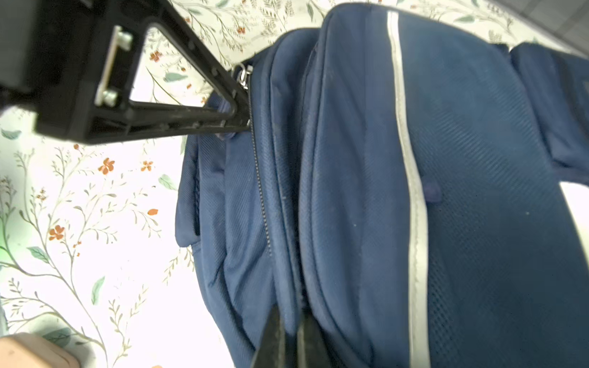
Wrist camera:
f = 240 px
Query: Tell me which of the point at 469,144 and the point at 55,112 is more distant from the lens.
Options: the point at 55,112 | the point at 469,144
Result: the point at 469,144
Query: Depth order question: does the point at 424,110 come after the point at 9,20 going away from the camera?
Options: Yes | No
Result: Yes
Query: How far does the point at 361,70 lie from the point of view of this shot?
Options: 0.144 meters | 0.292 meters | 0.591 meters
Result: 0.144 meters
